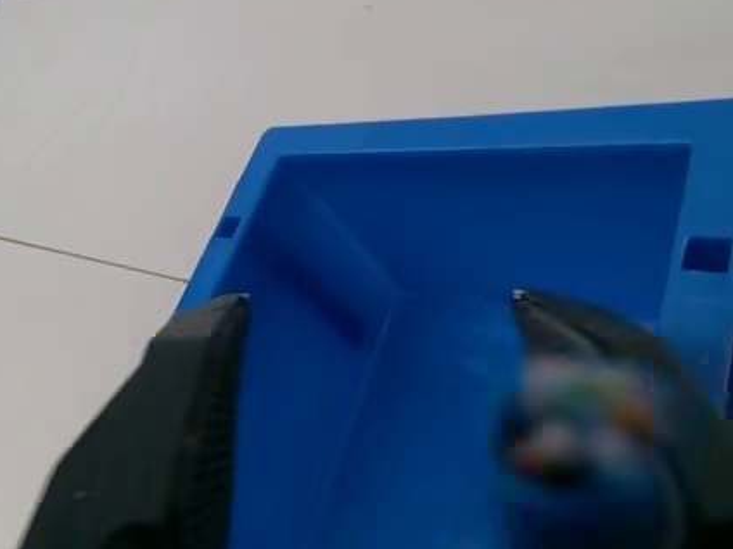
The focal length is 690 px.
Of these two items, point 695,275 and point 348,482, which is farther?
point 348,482

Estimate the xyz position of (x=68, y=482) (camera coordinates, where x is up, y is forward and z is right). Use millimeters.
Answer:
(-20, 63, -28)

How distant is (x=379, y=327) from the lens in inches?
9.28

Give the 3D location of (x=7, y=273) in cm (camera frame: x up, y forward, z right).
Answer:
(0.0, 39.8, -21.8)

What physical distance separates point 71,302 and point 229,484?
0.999ft

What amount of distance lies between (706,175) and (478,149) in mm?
48

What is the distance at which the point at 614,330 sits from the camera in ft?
0.29

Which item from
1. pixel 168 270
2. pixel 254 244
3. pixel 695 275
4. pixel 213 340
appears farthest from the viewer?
pixel 168 270

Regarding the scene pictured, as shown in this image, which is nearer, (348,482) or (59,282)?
(348,482)

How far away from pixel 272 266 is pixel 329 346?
0.123 feet

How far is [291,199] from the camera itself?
194 millimetres

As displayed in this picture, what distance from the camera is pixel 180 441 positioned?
0.07 meters

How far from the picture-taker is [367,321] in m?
0.23

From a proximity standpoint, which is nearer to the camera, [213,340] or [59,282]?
[213,340]

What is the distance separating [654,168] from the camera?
146mm

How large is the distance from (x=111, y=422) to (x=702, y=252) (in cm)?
10.6

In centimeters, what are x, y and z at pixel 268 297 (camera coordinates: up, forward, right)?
(-0.7, 19.1, -2.8)

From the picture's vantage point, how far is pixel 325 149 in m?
0.18

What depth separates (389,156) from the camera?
176 millimetres

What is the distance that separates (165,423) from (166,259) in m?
0.27

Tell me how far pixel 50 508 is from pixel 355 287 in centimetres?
16.4

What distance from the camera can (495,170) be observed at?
0.17m

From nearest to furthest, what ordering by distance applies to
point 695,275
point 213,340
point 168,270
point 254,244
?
point 213,340 → point 695,275 → point 254,244 → point 168,270
